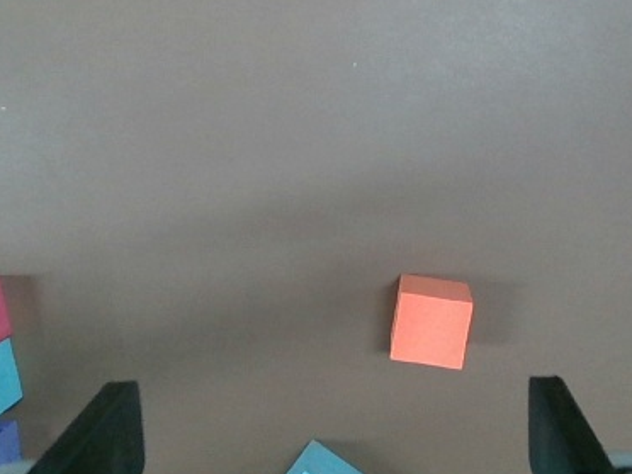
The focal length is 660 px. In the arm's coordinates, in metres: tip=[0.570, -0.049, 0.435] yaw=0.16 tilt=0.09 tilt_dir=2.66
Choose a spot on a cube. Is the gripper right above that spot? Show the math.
Cube: at (432, 321)
Spot straight below the gripper: (398, 181)
Error right in the picture ≈ 0.030 m
Error up in the picture ≈ -0.112 m
Picture right, in the arm's axes = (cos(yaw), sin(yaw)) = (cos(0.16), sin(0.16)) = (0.987, 0.159)
Picture up, in the arm's axes = (-sin(yaw), cos(yaw)) = (-0.159, 0.987)
Move = error right · picture right + error up · picture up = 0.030 · (0.987, 0.159) + (-0.112) · (-0.159, 0.987) = (0.047, -0.106) m
Target = tip + move = (0.570, -0.049) + (0.047, -0.106) = (0.617, -0.155) m
Distance to move = √(0.047² + (-0.106)²) = 0.116 m
Lined up (within 0.02 m)? 0.116 ≥ 0.02, so no
